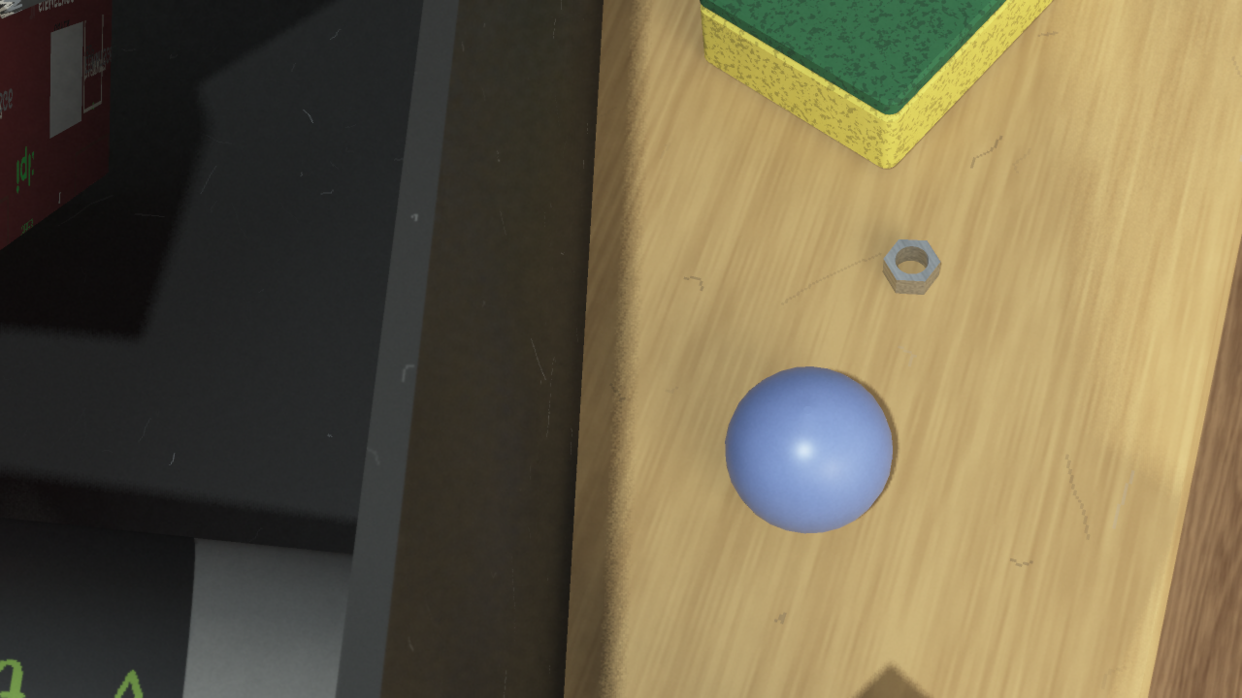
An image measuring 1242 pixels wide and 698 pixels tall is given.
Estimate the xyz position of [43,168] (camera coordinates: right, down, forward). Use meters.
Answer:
(-0.142, -0.044, 0.422)

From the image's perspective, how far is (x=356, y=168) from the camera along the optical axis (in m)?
0.489

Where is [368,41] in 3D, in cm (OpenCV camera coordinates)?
(-7.5, -9.2, 51.3)

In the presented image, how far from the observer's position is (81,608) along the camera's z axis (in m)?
0.302

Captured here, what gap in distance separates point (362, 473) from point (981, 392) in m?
0.159

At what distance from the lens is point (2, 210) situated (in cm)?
39.1

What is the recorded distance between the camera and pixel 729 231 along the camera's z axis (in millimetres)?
469

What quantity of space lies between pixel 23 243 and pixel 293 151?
0.080 m

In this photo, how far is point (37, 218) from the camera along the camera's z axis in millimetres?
421

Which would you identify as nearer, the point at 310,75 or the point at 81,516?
the point at 81,516

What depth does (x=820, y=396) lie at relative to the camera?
396 millimetres

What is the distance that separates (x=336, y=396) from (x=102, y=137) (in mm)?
104

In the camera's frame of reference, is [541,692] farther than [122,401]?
No

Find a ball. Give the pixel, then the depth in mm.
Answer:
[808, 450], 391 mm

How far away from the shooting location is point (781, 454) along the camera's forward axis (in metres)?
0.393

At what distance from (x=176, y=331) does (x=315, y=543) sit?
3.10 inches

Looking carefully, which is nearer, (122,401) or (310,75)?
(122,401)

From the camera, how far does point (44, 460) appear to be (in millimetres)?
450
